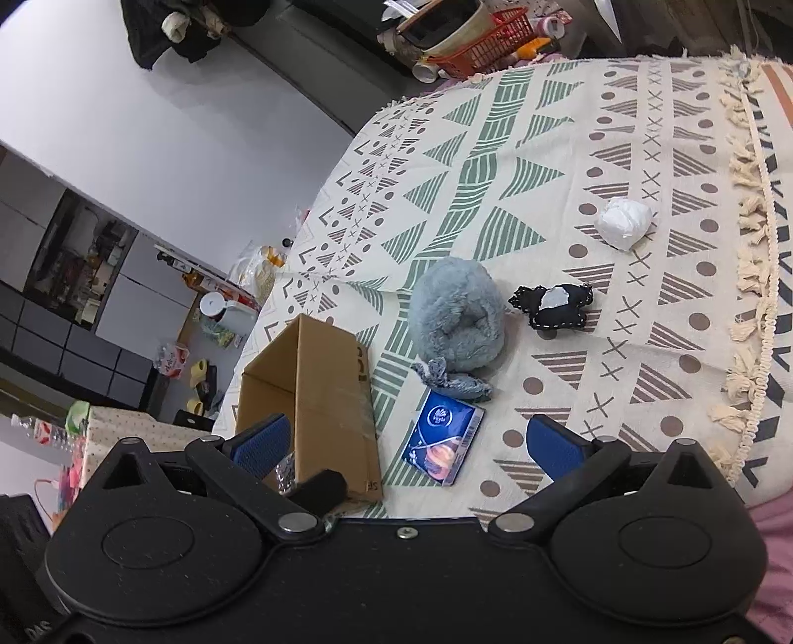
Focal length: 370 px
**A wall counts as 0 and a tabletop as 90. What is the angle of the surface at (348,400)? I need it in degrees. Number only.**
2

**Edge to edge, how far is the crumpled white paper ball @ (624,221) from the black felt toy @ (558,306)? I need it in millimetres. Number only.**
46

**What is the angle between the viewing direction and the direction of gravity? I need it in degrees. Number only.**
49

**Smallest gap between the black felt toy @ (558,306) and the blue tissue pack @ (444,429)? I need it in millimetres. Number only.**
76

